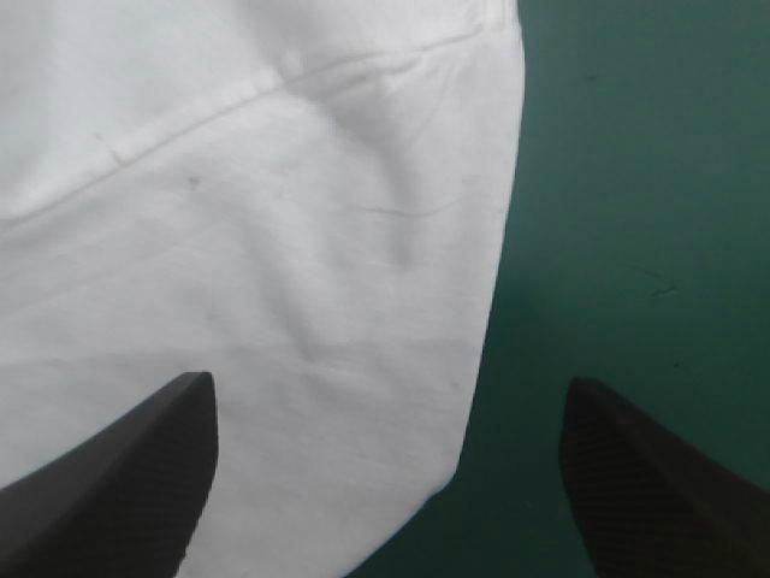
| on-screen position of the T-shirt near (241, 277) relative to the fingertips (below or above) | above |
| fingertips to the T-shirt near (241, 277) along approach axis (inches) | 2.1 |
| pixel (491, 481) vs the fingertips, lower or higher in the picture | lower |
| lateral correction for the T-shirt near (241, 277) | left |
